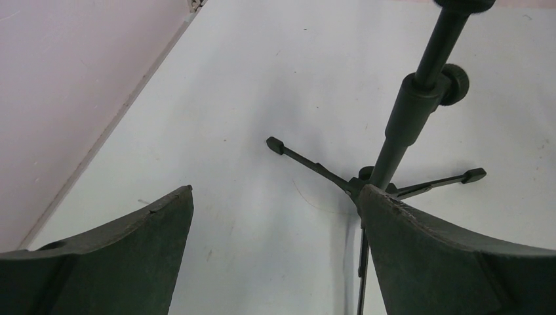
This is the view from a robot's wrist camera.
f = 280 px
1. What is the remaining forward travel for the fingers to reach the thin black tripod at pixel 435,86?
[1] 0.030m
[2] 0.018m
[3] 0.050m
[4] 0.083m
1
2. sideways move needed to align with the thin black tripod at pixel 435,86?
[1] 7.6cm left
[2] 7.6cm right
2
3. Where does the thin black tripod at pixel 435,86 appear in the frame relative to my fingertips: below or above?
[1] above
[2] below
1
